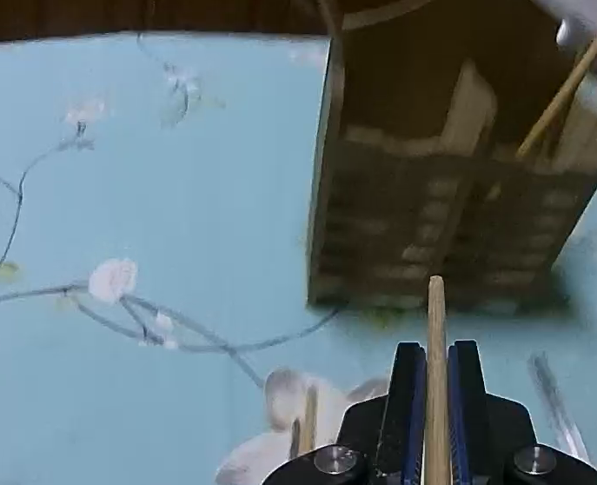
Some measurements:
**Question:** Along the viewing direction, how far away is point (55, 116)?
1) 97 cm
2) 64 cm
3) 42 cm
**Answer:** 3

**Question:** Work out whether point (227, 94) or point (462, 63) is the more distant one.
1) point (462, 63)
2) point (227, 94)
**Answer:** 2

**Question:** How far does the camera sit from point (149, 178)?
1) 11 cm
2) 37 cm
3) 17 cm
4) 25 cm
**Answer:** 2

**Question:** Check whether the distance from the camera to point (129, 96) is below 30 cm.
1) Yes
2) No
**Answer:** 2

**Question:** Between point (55, 116) and point (227, 94), how far is it?
1) 16 cm
2) 8 cm
**Answer:** 1

**Question:** Tell me the distance from the viewpoint to point (589, 210).
1) 71 cm
2) 40 cm
**Answer:** 2

